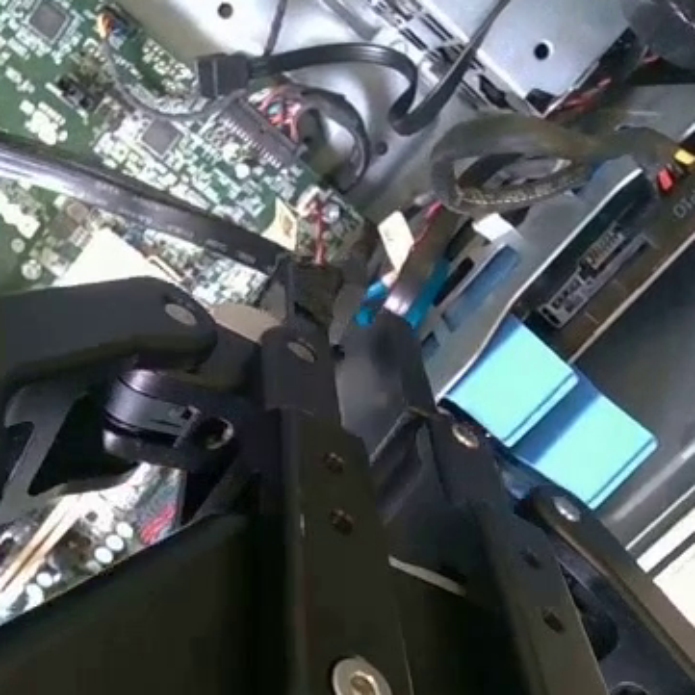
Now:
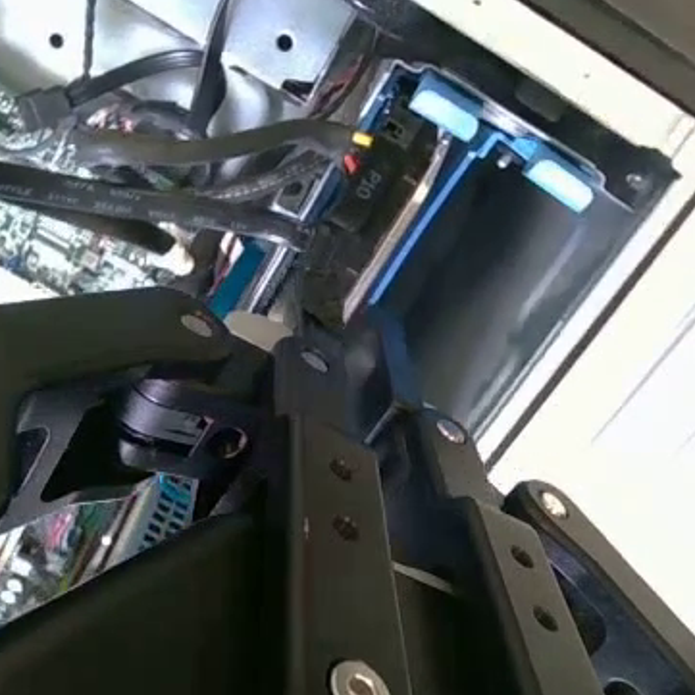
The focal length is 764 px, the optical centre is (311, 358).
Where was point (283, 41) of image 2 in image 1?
[541, 50]
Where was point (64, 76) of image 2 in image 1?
[229, 47]
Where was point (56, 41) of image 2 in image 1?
[225, 11]
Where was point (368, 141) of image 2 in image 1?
[691, 160]
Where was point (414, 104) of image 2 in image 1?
out of view
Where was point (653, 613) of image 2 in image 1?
on the gripper
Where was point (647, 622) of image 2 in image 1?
on the gripper
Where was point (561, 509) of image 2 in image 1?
on the gripper
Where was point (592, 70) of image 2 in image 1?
out of view
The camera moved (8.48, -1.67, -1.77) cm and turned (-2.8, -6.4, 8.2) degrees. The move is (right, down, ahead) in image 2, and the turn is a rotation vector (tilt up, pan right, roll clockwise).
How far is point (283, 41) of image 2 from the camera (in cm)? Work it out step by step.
Match in image 1: (541, 50)
Lens distortion: small
Corrected for the turn = (541, 50) rotated by (2.8, 6.4, -8.2) degrees = (591, -45)
Shift in x = 591 - 283 = 308 px
Pixels from centre = 591 - 311 = 280 px
Depth = (focal length * move right - pixels from centre * move ahead) / shift = (764 * 8.48 - 280 * (-1.77)) / 308 = (6478.72 - (-495.6)) / 308 = 6974.32 / 308 = 22.6 cm
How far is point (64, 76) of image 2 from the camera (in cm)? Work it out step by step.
Match in image 1: (229, 47)
Lens distortion: small
Corrected for the turn = (229, 47) rotated by (2.8, 6.4, -8.2) degrees = (267, 15)
Shift in x = 267 - 64 = 203 px
Pixels from centre = 267 - 311 = -44 px
Depth = (focal length * move right - pixels from centre * move ahead) / shift = (764 * 8.48 - (-44) * (-1.77)) / 203 = (6478.72 - 77.88) / 203 = 6400.84 / 203 = 31.5 cm
